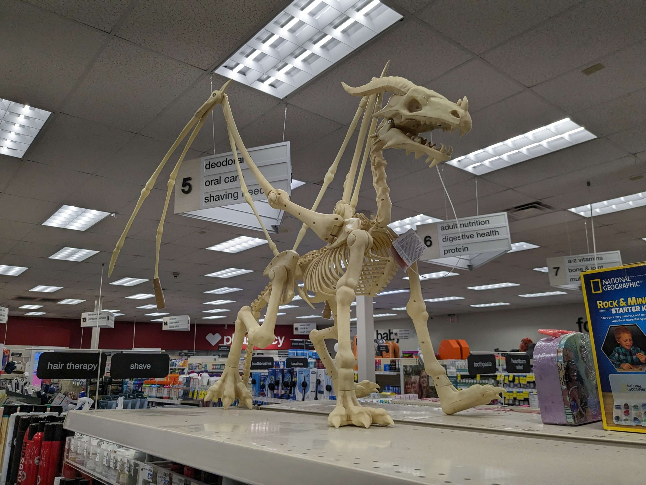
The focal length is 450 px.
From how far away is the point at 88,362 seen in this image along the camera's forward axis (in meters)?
3.04

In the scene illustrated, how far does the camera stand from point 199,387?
5043 millimetres

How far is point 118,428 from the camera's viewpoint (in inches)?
65.6

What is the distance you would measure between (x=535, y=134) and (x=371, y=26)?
2.34 meters

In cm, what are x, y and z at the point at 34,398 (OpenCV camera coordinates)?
(-250, 135, 392)

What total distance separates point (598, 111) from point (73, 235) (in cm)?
722

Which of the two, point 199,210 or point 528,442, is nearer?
point 528,442

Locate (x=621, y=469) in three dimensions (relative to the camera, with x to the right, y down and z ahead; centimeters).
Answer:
(59, 45, 89)

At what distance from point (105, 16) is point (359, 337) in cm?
427

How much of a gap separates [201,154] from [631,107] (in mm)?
3909

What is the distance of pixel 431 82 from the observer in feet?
11.4

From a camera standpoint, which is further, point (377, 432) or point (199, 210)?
point (199, 210)

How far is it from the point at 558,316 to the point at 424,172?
1307cm

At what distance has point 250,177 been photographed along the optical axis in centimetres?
312

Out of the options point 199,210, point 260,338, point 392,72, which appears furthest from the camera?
point 199,210

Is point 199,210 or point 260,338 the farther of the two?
point 199,210

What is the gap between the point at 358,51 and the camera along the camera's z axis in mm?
3096

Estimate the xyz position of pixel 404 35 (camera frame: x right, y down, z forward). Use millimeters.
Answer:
(535, -1352, 2955)

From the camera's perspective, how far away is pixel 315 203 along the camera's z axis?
2340mm

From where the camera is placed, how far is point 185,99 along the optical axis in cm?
367

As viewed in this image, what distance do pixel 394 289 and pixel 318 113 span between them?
834cm

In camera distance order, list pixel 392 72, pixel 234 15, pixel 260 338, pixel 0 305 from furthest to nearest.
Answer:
pixel 0 305 > pixel 392 72 > pixel 234 15 > pixel 260 338

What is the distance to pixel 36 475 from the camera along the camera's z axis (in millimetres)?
2492
